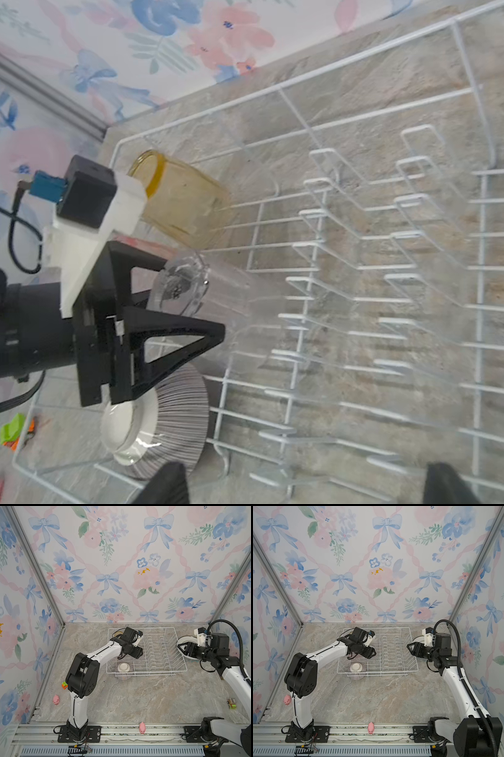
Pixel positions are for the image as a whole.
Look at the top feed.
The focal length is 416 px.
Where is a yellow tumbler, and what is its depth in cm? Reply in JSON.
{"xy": [182, 202], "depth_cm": 43.3}
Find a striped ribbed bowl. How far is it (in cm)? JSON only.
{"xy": [173, 417], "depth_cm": 36.7}
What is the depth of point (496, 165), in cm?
33.6
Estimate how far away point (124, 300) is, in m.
0.310
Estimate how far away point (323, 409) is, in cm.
35.2
